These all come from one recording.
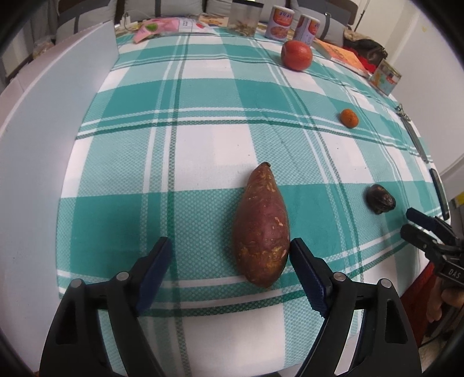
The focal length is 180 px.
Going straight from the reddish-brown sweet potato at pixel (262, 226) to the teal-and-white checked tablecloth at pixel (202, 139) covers 10.9 centimeters.
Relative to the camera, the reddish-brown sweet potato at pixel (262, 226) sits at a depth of 10.4 centimeters.
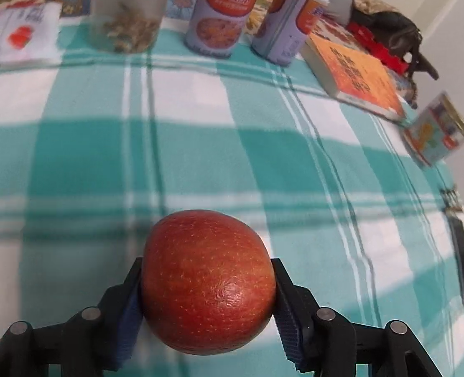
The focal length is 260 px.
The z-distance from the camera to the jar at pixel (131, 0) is 19.4 centimeters.
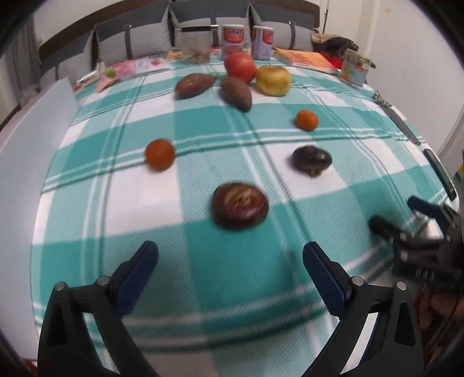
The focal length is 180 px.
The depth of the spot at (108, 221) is 13.7 centimeters.
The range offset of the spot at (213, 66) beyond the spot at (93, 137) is 17.0 centimeters.
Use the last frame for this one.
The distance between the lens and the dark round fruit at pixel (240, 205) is 12.7 centimeters.
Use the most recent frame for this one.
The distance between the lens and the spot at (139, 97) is 27.7 centimeters.
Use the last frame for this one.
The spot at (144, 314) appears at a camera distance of 9.5 centimeters.
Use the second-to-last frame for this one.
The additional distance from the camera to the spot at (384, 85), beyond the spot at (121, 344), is 34.1 centimeters.
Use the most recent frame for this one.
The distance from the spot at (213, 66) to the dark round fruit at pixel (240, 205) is 42.1 centimeters.
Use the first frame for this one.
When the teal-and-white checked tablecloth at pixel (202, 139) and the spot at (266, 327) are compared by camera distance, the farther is the teal-and-white checked tablecloth at pixel (202, 139).
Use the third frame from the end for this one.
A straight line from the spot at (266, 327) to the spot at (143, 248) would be 11.2 centimeters long.
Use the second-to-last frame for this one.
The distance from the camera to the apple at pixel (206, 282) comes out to 8.5 centimeters.
